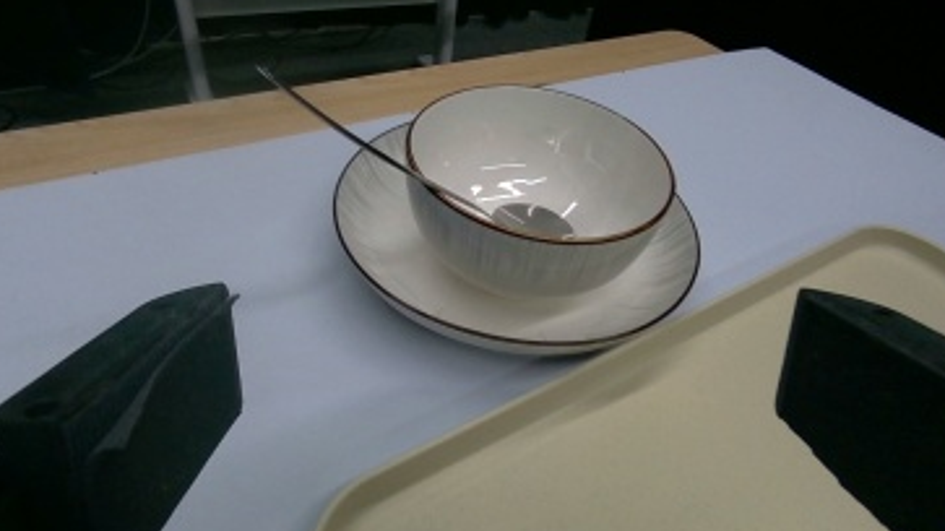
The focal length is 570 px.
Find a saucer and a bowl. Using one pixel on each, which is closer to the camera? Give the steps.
Saucer: at (584, 324), depth ~ 26.1 cm
Bowl: at (558, 167), depth ~ 28.8 cm
Compare the depths: 26.1 < 28.8
Answer: saucer
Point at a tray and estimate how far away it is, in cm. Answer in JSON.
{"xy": [633, 480], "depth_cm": 21.7}
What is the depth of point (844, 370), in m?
0.079
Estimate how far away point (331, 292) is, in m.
0.271
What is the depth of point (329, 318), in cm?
26.0
